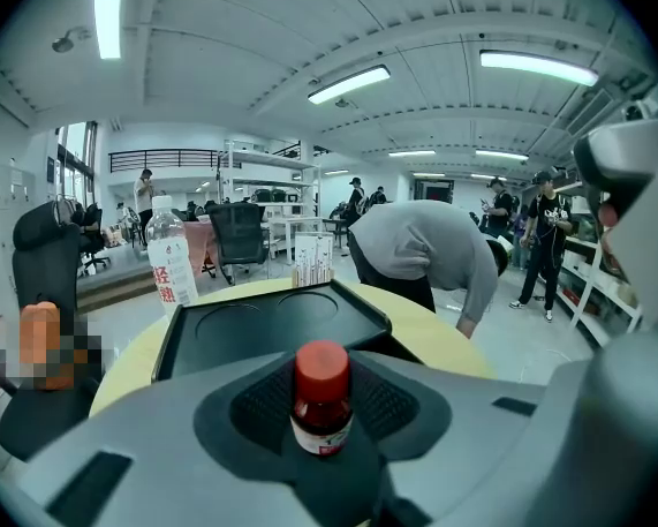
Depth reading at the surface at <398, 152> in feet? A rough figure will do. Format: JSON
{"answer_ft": 13}
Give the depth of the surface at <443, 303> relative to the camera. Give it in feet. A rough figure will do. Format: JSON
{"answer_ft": 6}
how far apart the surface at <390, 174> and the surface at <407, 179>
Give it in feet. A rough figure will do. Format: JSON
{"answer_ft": 2}
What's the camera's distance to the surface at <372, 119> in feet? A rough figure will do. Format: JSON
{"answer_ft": 10}
